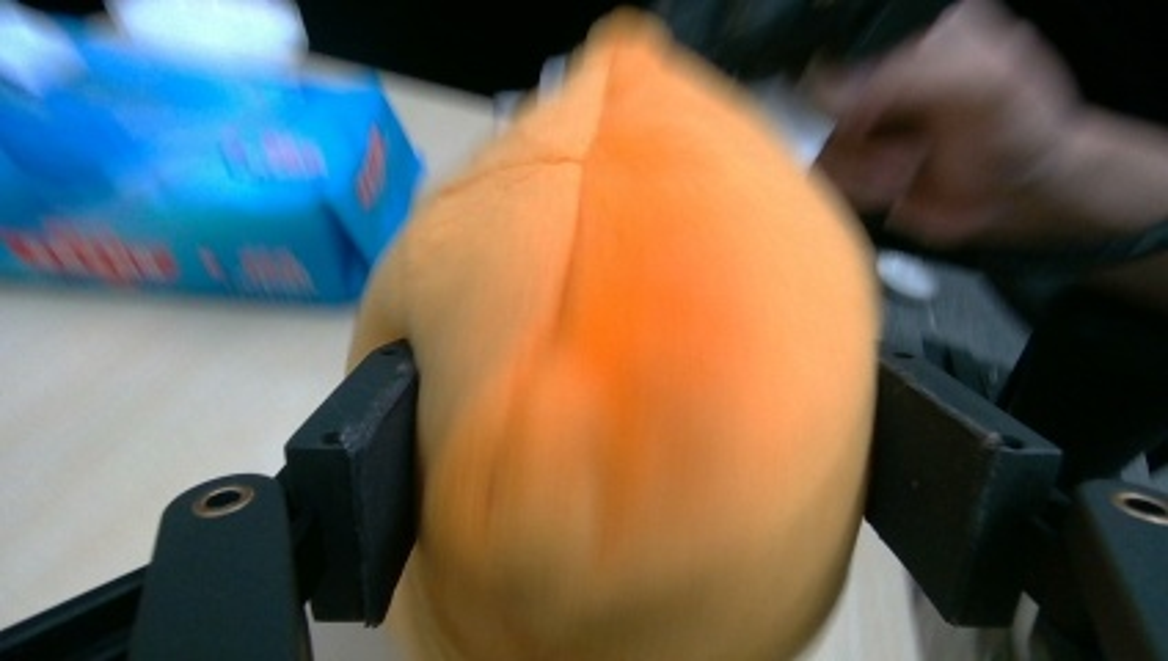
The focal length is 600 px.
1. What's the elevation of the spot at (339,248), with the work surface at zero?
It's 3.5 cm up.
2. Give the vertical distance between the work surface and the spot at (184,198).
It's 5.4 cm up.
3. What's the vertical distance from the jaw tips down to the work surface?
The drop is 11.2 cm.
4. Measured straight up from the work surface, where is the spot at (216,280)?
It's 1.7 cm up.
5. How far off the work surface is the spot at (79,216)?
Its height is 4.3 cm.
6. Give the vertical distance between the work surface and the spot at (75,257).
It's 2.3 cm up.
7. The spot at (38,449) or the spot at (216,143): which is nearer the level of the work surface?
The spot at (38,449) is lower.
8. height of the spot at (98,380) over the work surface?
Its height is 0.0 cm.
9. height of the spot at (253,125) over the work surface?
It's 6.6 cm up.
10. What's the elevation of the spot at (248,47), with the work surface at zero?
Its height is 6.8 cm.
